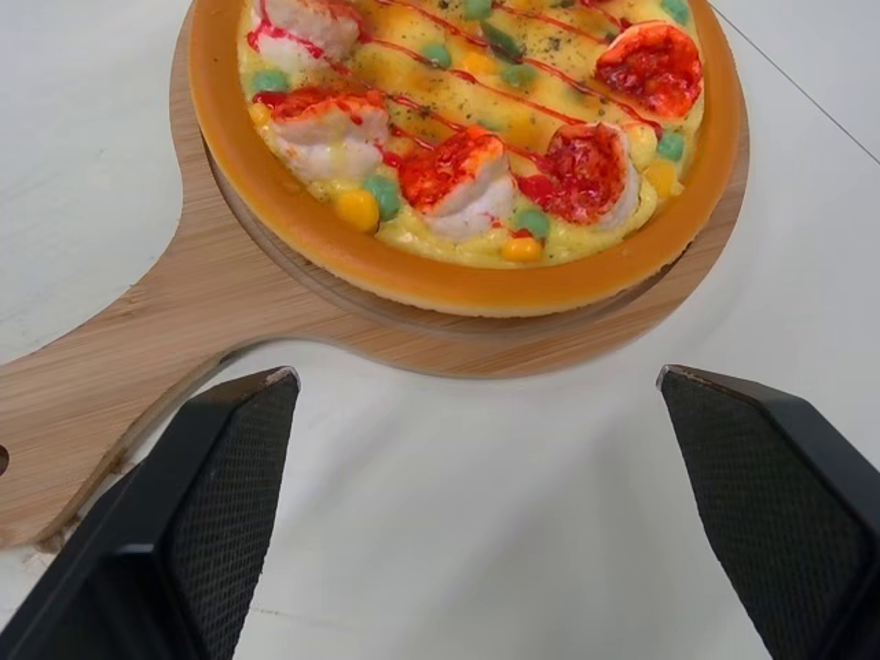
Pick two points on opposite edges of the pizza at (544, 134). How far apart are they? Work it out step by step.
Real size ≈ 13.1 cm
Edge pixels: (259, 134), (699, 134)
Size in the image = 699 - 259 = 440 px
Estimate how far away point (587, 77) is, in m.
0.164
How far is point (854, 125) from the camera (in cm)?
22.1
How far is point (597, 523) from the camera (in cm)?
15.9
